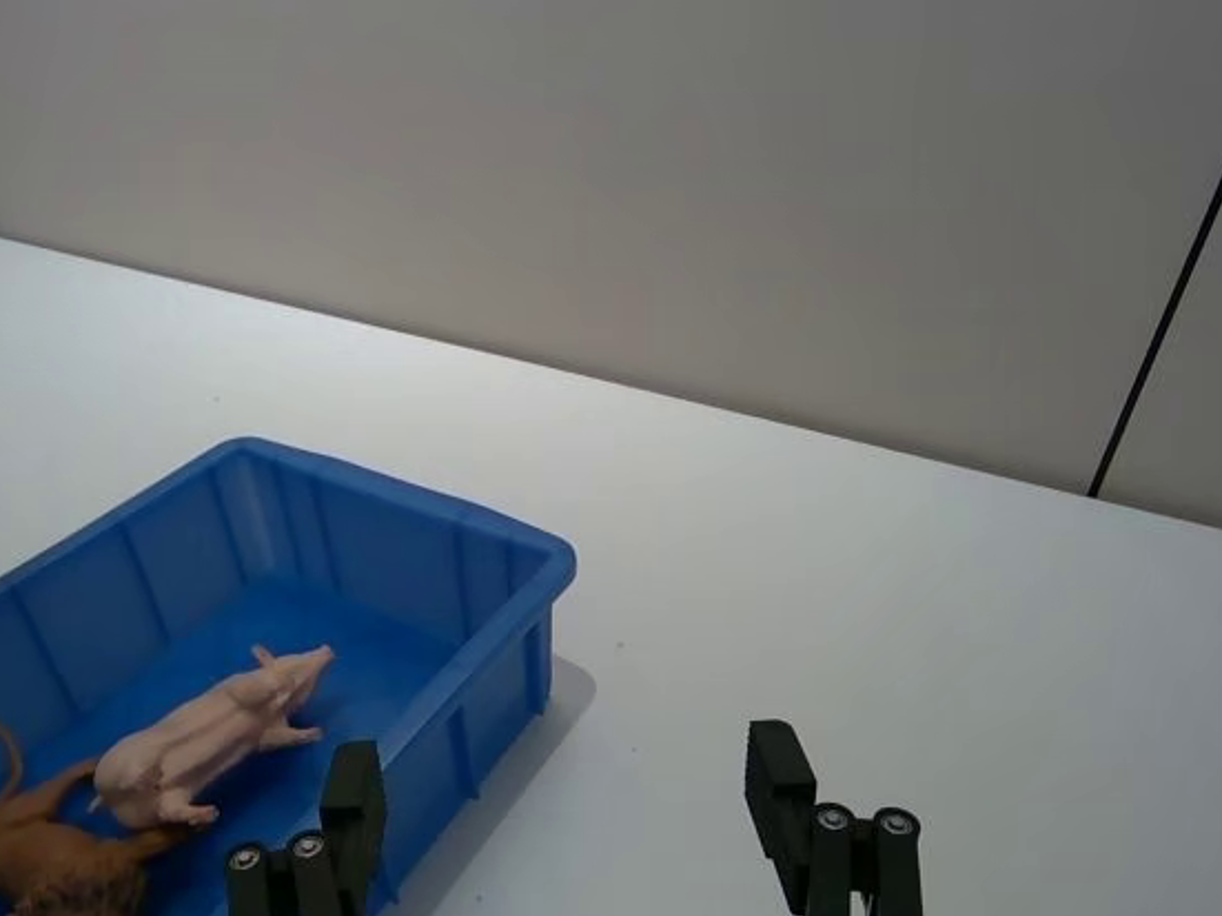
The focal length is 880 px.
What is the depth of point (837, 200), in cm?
44.8
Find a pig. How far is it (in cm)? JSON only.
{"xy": [151, 775], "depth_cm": 28.3}
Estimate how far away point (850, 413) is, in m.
0.507
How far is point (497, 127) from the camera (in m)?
0.521
